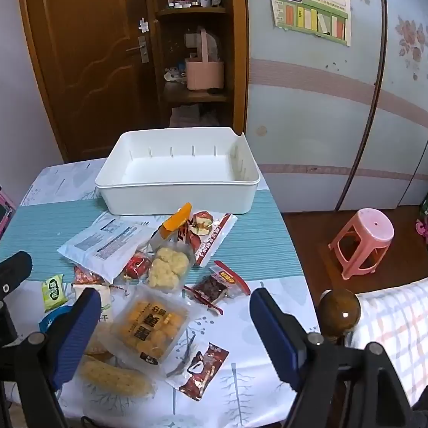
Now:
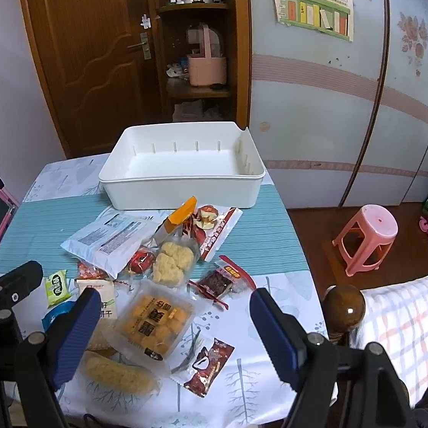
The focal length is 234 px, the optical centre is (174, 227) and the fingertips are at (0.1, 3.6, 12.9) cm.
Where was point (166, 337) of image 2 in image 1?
[162, 341]
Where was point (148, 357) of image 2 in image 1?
[143, 361]
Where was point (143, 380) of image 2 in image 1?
[139, 383]
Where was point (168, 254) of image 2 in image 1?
[163, 260]
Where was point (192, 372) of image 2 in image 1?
[187, 376]
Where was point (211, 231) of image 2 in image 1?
[206, 237]
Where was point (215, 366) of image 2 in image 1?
[209, 370]
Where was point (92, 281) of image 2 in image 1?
[88, 286]
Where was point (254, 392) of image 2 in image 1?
[249, 396]
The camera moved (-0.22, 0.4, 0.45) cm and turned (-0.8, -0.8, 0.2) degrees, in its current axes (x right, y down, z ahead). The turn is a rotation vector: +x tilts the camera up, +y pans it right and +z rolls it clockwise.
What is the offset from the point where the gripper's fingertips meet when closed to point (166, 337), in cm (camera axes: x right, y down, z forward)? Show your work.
Match in image 1: (162, 341)
Lens distortion: too large to triangulate
Depth by eye ≈ 26.5 cm
Right of the camera ≈ -1.0 cm
Down from the camera ≈ 13.5 cm
Offset = (right, down, depth) − fingertips = (-1.0, 13.5, 26.5) − (0.1, 3.6, 12.9) = (-1.1, 9.9, 13.6) cm
Between the fingers? no
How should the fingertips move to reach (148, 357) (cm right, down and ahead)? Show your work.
Match in image 1: (143, 361)
Lens distortion: too large to triangulate
Depth by eye ≈ 25.0 cm
Right of the camera ≈ -3.2 cm
Down from the camera ≈ 15.7 cm
Offset = (right, down, depth) − fingertips = (-3.2, 15.7, 25.0) − (0.1, 3.6, 12.9) = (-3.3, 12.1, 12.1) cm
Between the fingers? no
